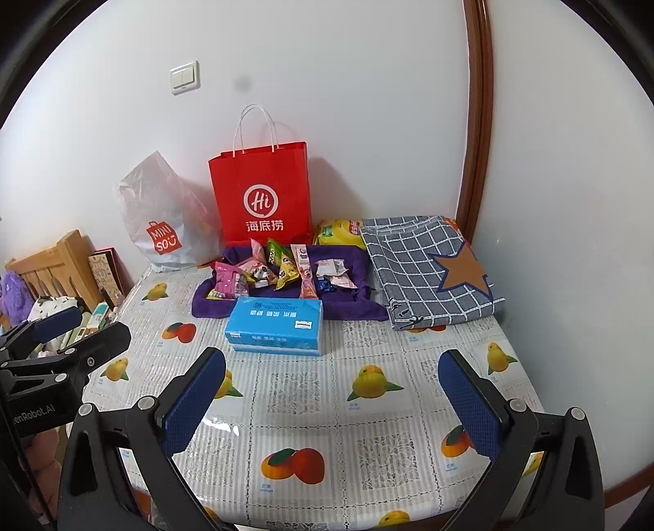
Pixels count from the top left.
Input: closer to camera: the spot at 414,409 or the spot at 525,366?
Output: the spot at 414,409
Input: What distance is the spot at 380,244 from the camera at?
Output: Looks like 575 millimetres.
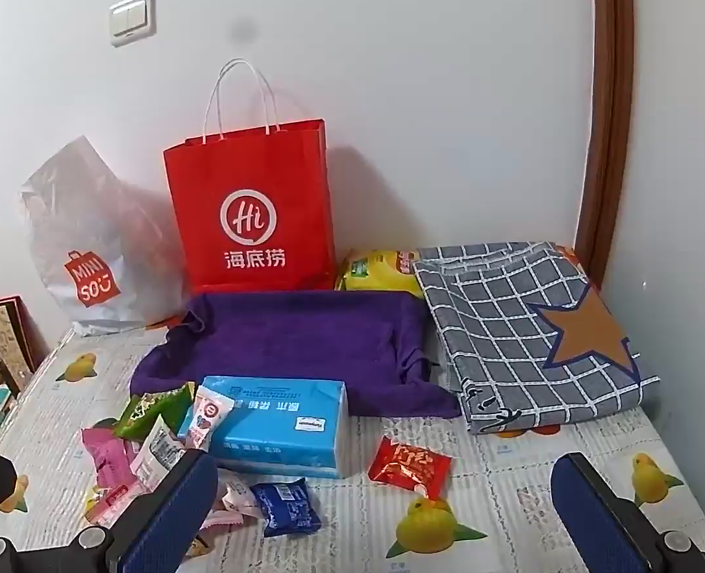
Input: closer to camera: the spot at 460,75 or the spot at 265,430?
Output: the spot at 265,430
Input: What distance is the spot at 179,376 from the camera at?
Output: Looks like 482 millimetres.
